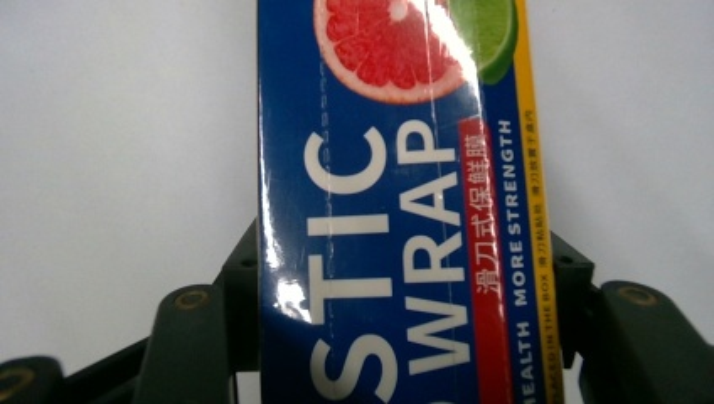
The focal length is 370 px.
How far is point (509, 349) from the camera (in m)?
0.06
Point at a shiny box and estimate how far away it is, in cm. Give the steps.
Pixel: (396, 211)
Edge pixels: (260, 203), (543, 200)
Span in pixels = √((543 − 260)² + (203 − 200)²) = 283 px
Real span ≈ 4.6 cm
Depth = focal length × real span ÷ span in pixels = 370 × 4.6 ÷ 283 = 6.0 cm
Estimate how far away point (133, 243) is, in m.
0.12
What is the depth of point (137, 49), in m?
0.13
